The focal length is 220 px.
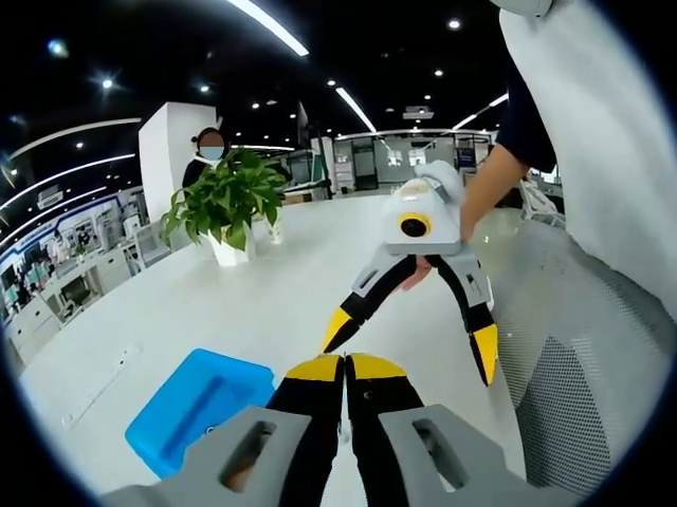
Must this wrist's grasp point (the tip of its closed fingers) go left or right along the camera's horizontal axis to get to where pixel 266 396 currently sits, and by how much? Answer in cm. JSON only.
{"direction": "left", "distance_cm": 7.7}

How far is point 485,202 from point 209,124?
391.0cm

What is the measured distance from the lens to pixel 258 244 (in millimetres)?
798

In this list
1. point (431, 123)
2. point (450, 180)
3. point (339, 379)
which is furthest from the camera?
point (431, 123)

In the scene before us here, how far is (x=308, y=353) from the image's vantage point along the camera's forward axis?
0.276m

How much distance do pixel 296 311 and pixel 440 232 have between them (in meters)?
0.281

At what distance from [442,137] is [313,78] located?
3.692 m

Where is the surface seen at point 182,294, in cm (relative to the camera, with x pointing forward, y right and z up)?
(47.4, -42.3, -10.6)

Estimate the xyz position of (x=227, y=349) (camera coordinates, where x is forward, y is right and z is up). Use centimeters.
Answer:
(28.8, -17.6, -14.6)

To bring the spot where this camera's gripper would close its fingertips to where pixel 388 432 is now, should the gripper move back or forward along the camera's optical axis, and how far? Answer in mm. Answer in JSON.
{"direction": "back", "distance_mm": 70}

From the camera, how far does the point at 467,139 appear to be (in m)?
4.723

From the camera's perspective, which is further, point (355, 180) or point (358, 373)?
point (355, 180)

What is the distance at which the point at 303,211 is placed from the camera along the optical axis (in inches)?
53.61

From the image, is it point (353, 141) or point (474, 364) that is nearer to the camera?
point (474, 364)

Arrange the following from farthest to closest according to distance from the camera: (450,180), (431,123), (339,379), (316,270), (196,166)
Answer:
(431,123) → (196,166) → (316,270) → (450,180) → (339,379)

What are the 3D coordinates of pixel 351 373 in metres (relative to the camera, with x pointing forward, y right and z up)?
(0.092, 0.004, -0.055)

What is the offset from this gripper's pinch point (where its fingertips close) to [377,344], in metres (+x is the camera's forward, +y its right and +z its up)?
(0.161, 0.042, -0.062)

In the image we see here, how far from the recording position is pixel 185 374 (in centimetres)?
18.6

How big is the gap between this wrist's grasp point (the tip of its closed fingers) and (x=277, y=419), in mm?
70

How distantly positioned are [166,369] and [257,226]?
967 millimetres

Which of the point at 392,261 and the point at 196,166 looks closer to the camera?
the point at 392,261

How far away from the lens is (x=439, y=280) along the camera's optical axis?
1.326ft

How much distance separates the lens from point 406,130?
16.256 feet

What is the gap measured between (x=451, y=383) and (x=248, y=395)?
0.761 feet

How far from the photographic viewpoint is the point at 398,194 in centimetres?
18.5

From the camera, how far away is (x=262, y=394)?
0.170 m

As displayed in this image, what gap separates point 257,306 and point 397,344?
268 mm
